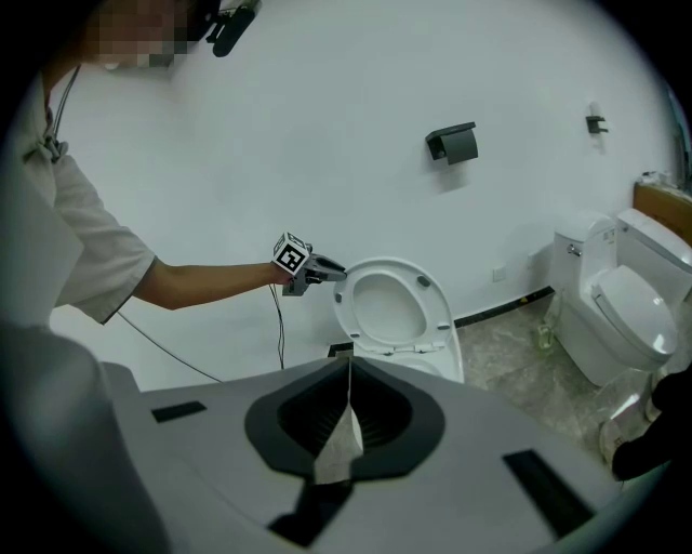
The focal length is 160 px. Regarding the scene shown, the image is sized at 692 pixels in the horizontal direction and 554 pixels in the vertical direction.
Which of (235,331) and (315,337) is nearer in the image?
(235,331)

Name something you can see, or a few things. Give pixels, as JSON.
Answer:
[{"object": "lid", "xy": [389, 304]}]

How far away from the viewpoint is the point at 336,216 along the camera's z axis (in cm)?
72.9

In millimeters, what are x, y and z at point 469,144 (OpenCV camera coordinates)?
(428, -474, 398)

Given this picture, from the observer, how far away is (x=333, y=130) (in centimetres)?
52.8

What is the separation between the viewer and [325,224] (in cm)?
75.7

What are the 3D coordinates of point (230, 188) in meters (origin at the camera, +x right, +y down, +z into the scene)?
(-0.637, -0.488, 0.709)

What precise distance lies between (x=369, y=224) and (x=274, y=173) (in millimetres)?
513

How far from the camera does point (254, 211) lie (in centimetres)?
76.8

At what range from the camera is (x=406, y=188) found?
61.5cm

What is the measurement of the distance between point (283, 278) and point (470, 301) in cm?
101.2

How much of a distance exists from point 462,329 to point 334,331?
0.894 metres

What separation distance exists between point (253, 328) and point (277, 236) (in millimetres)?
497

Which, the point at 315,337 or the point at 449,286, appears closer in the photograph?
the point at 449,286

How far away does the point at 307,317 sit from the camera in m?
1.130

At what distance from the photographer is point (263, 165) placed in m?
0.633

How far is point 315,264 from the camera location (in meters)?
0.410

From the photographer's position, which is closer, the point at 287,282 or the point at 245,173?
the point at 287,282
